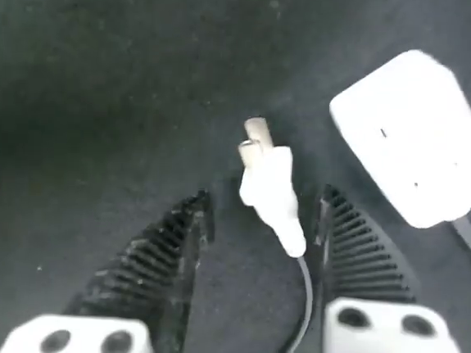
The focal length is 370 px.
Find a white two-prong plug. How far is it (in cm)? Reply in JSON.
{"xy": [267, 183], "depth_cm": 12.0}
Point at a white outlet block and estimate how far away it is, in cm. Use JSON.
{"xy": [414, 135], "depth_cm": 10.7}
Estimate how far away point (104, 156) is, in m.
0.128
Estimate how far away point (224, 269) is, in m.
0.150
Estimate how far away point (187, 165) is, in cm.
12.9
